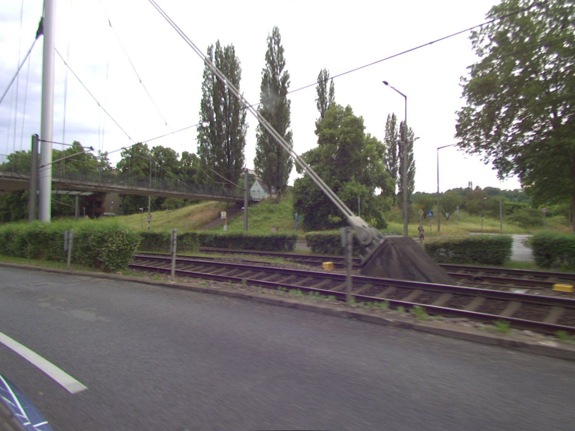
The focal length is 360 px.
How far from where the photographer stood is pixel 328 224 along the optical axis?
1694 inches

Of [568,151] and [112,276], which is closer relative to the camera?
[112,276]

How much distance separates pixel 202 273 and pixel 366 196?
1097 inches

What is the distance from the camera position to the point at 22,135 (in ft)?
121

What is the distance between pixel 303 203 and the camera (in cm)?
4152

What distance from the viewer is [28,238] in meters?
15.4

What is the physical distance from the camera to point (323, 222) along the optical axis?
138 feet

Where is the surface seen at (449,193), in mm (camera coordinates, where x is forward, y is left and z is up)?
(71537, -32717, 4284)

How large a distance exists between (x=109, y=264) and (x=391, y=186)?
36.5m

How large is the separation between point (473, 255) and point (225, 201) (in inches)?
1750

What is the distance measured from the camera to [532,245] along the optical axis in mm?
12091

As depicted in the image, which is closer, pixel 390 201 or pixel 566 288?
pixel 566 288

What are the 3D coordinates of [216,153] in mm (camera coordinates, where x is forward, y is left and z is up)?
(60397, 11761, 10034)

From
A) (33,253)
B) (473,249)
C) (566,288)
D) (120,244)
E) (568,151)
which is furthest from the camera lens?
(568,151)

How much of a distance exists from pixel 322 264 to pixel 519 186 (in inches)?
1845

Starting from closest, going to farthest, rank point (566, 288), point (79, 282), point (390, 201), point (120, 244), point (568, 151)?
point (566, 288)
point (79, 282)
point (120, 244)
point (568, 151)
point (390, 201)

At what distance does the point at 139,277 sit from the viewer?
11985 mm

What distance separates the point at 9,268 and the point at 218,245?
13.3 metres

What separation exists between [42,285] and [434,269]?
395 inches

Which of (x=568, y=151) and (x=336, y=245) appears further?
(x=568, y=151)

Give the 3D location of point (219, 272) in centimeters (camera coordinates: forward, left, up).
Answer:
(1256, 238, -194)

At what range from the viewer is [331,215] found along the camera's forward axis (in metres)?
48.3

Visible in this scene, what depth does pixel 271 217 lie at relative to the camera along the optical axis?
4995 cm
